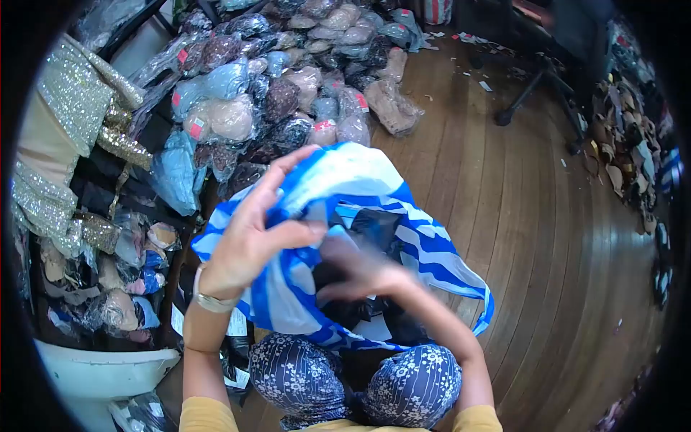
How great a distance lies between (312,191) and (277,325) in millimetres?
135

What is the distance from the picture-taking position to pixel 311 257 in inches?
7.17

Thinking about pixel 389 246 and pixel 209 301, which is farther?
pixel 389 246

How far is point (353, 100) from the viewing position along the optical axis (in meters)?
0.696

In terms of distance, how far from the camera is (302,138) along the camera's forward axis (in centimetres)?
62.3

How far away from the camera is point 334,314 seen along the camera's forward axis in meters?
0.421

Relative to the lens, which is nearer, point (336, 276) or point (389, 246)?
point (336, 276)

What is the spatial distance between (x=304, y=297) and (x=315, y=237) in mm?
76

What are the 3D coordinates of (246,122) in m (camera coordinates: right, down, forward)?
(-0.256, -0.234, 0.470)

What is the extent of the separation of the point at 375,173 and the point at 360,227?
0.329 m

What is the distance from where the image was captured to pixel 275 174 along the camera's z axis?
17.4cm

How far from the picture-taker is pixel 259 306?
0.176 m

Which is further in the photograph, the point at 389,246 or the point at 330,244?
the point at 389,246

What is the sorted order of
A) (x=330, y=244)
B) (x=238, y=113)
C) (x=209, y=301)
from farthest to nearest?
(x=238, y=113), (x=330, y=244), (x=209, y=301)

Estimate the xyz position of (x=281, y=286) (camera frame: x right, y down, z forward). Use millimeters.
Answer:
(-57, 58, 173)

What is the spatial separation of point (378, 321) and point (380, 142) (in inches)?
22.83

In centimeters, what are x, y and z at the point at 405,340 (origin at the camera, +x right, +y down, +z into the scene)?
(14.4, 32.0, 49.3)

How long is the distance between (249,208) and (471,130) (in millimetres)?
828

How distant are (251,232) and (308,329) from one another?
135 mm

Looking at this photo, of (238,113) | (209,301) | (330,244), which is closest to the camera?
(209,301)

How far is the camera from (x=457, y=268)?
0.435m

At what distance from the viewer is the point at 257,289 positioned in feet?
0.561

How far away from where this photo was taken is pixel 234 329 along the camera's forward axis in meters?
0.579
